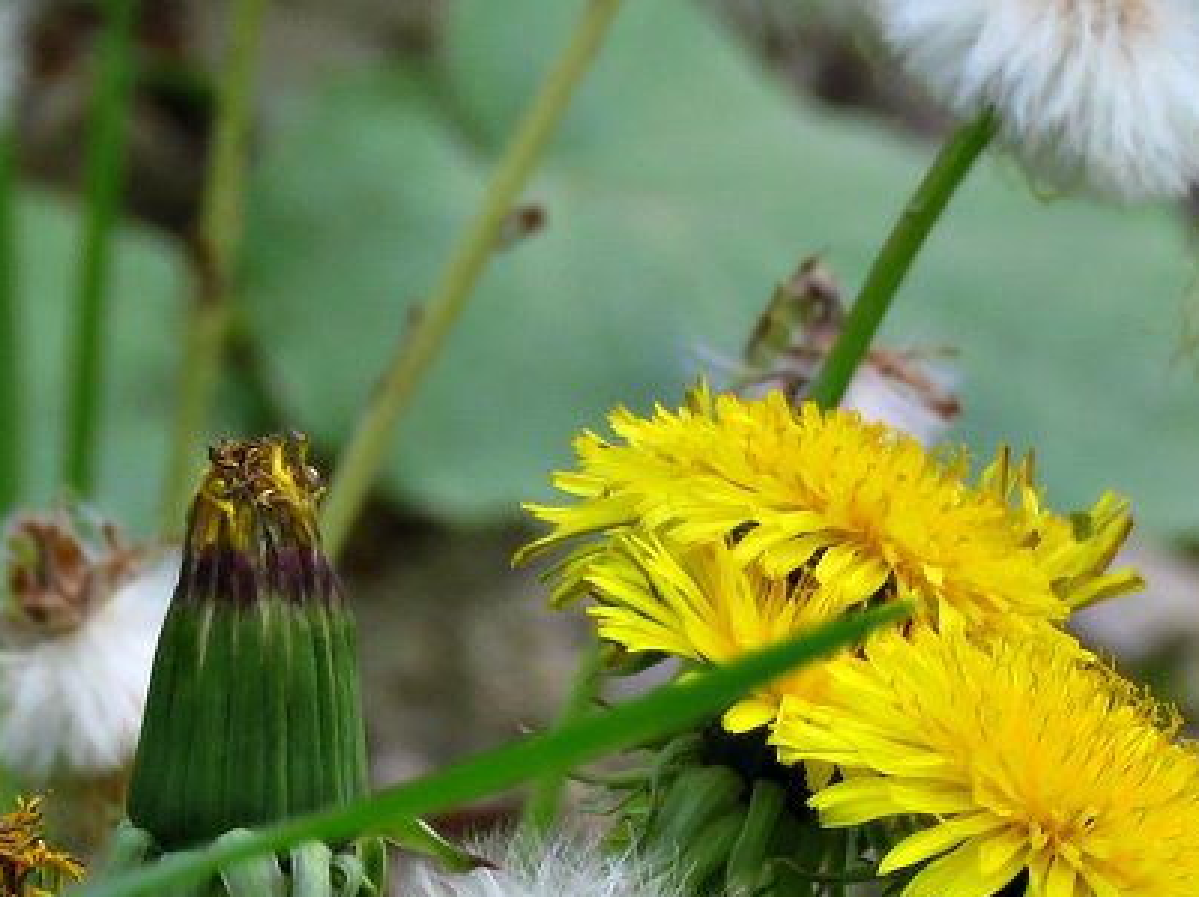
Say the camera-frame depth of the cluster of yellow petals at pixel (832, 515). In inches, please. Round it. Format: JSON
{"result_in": 11}
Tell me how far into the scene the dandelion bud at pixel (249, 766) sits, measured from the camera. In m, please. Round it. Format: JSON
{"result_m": 0.26}
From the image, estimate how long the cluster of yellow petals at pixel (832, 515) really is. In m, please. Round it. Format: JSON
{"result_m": 0.04}
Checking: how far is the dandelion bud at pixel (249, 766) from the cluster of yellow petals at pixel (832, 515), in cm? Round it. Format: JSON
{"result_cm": 5}
